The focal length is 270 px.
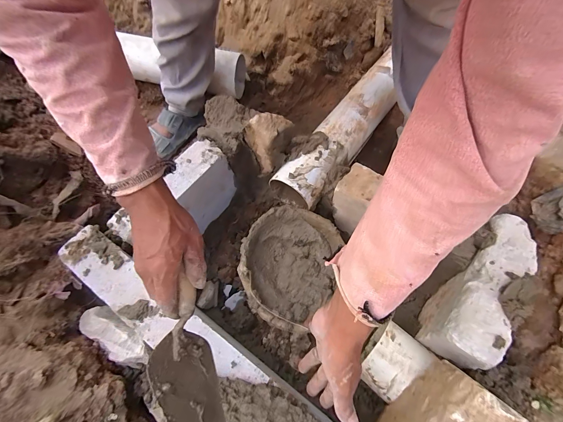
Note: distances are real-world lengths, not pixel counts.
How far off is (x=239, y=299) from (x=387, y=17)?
34.99 inches

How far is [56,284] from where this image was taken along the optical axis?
457 mm

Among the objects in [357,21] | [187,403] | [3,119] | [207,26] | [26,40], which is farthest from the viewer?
[357,21]

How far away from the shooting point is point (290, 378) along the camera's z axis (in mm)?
580

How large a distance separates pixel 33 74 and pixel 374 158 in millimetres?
754

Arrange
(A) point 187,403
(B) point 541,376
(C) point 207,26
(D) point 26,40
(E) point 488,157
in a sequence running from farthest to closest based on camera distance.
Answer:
1. (C) point 207,26
2. (B) point 541,376
3. (A) point 187,403
4. (D) point 26,40
5. (E) point 488,157

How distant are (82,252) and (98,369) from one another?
0.650 feet

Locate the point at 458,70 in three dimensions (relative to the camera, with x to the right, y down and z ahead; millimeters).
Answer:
(110, -88, 168)

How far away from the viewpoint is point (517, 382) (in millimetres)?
395

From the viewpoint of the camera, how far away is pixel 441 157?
0.184 metres

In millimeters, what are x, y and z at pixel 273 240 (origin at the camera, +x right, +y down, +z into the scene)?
(-19, 66, 614)

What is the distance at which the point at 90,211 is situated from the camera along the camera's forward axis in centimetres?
58.9

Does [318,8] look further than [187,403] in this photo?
Yes

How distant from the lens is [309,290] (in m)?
0.557

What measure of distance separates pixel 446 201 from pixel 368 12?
2.677ft

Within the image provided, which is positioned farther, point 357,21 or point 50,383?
point 357,21

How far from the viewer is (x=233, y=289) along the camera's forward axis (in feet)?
2.205

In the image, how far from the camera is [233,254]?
719 millimetres

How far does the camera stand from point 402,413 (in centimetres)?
38.9

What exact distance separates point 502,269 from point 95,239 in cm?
69.1

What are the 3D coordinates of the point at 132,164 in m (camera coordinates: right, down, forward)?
(-0.149, -0.047, 0.265)

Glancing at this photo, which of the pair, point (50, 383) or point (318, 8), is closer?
point (50, 383)

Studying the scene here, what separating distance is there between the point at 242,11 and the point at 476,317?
91.1 centimetres
